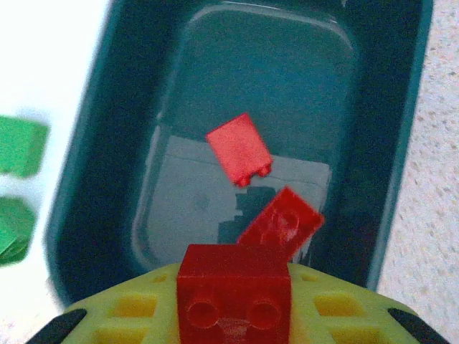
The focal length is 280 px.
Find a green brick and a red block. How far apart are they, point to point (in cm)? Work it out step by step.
Green brick: at (23, 137), depth ≈ 20.1 cm
Red block: at (239, 148), depth ≈ 18.7 cm
Gap in the image plane ≈ 15.6 cm
Depth gap = 20.1 - 18.7 = 1.4 cm
Distance = sqrt(gap in the image plane^2 + depth gap^2) = sqrt(15.6^2 + 1.4^2) = 15.7 cm
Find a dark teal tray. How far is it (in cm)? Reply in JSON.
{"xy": [324, 72], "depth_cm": 20.1}
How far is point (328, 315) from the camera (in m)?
0.070
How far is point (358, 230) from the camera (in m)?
0.147
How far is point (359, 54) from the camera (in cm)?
19.5
